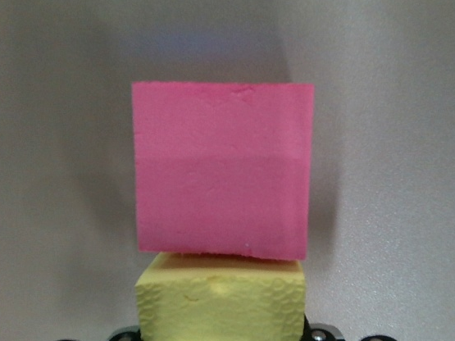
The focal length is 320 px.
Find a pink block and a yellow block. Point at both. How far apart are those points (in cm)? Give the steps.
Pink block: pixel (223, 147), depth ~ 10.4 cm
Yellow block: pixel (221, 317), depth ~ 10.9 cm
Difference in the image plane ~ 5.8 cm
Depth difference = 10.9 - 10.4 = 0.5 cm
Total distance = sqrt(difference in the image plane**2 + depth difference**2) = sqrt(5.8**2 + 0.5**2) = 5.8 cm
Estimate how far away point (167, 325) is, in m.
0.109
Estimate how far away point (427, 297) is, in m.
0.165
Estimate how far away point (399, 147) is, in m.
0.156
